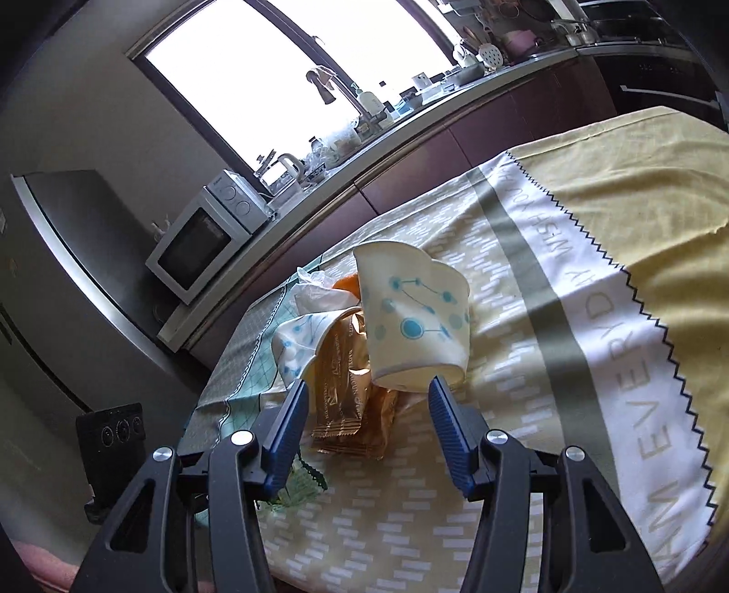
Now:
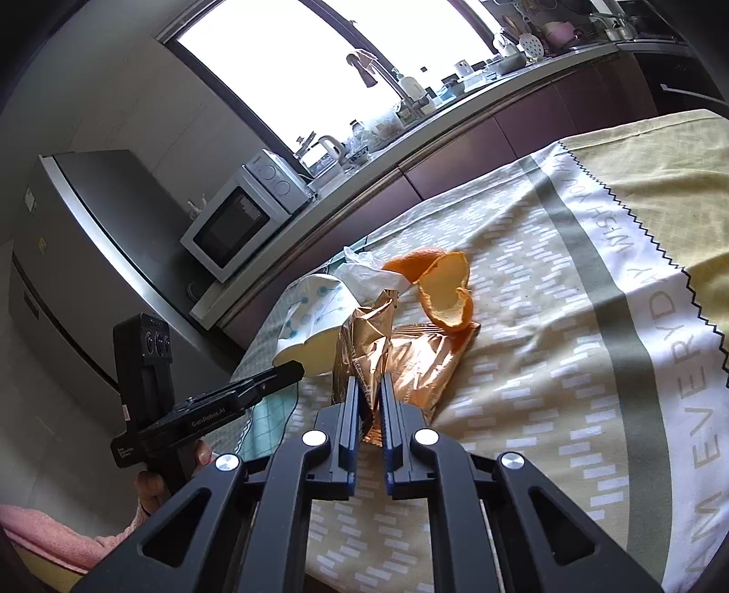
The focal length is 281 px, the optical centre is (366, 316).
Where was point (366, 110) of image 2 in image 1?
[324, 126]
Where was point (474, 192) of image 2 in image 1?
[423, 207]
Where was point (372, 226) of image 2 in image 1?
[328, 243]
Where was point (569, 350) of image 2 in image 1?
[505, 355]
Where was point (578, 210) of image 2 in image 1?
[520, 219]
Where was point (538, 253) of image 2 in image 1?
[479, 264]
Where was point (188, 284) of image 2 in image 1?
[154, 306]
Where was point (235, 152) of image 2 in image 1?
[197, 172]
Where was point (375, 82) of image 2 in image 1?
[333, 99]
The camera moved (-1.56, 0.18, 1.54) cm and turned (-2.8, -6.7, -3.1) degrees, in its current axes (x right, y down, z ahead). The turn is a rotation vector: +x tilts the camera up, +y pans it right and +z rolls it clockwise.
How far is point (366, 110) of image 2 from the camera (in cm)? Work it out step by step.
In image 1: (324, 126)
Lens distortion: too large to triangulate
Depth by eye ≈ 96.7 cm
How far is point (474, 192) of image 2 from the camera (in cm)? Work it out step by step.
In image 1: (423, 207)
Lens distortion: too large to triangulate
Depth by eye ≈ 33.1 cm
